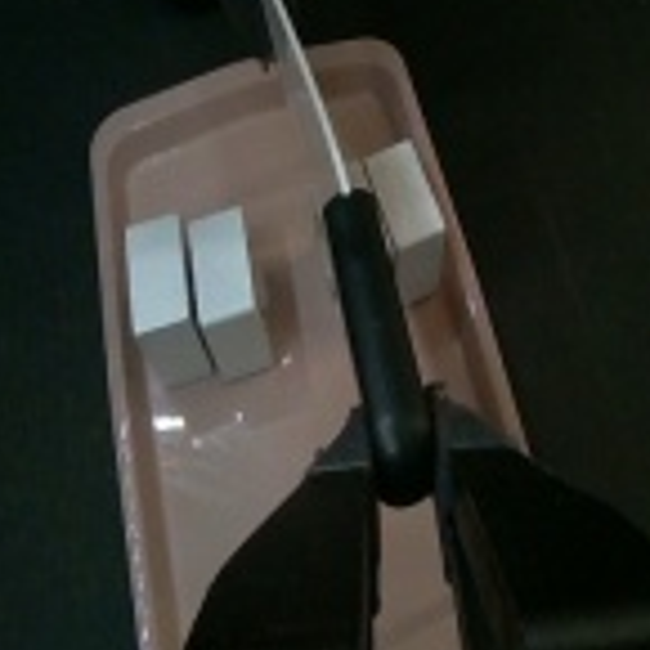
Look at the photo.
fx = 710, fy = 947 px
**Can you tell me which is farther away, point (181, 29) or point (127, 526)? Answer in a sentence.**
Of point (181, 29) and point (127, 526), the one with the larger depth is point (181, 29).

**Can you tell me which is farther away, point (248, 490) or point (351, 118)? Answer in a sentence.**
Of point (248, 490) and point (351, 118), the one with the larger depth is point (351, 118).

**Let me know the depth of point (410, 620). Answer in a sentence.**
From where the picture was taken, point (410, 620) is about 25.1 cm away.

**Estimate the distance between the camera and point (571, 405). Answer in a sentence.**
In camera coordinates, point (571, 405) has a depth of 27.4 cm.

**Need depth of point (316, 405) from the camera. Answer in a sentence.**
Seen from the camera, point (316, 405) lies at a depth of 28.4 cm.

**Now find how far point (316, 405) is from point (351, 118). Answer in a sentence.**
The distance from point (351, 118) to point (316, 405) is 11.5 cm.

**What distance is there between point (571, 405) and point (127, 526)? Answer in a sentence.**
The direct distance between point (571, 405) and point (127, 526) works out to 17.3 cm.

